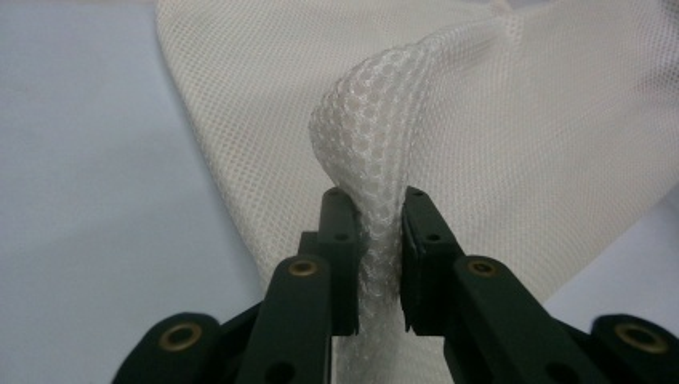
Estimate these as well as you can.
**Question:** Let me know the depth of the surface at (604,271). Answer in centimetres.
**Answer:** 24.4 centimetres or so.

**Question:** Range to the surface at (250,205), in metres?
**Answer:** 0.183 metres or so.

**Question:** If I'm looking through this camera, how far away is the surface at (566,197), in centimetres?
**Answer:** 22.8 centimetres, roughly.

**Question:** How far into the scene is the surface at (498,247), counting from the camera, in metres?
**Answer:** Roughly 0.193 metres.

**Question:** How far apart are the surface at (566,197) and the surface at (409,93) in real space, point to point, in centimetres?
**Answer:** Estimated: 18.2 centimetres.

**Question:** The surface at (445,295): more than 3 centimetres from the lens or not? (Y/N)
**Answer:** Y

